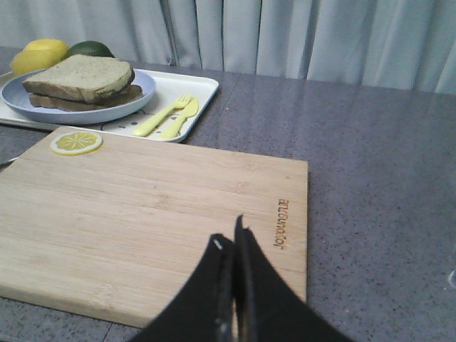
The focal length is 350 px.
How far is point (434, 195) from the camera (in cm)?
41.0
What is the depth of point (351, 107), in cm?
62.5
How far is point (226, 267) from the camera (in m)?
0.090
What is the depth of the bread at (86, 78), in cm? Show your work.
True span ≈ 15.0 cm
Opposite edges: (34, 74), (131, 83)
Apparent span = sqrt((131 - 34)^2 + (83 - 74)^2) = 97 px
Depth = focal length * true span / apparent span = 350 * 15.0 / 97 = 54.1 cm
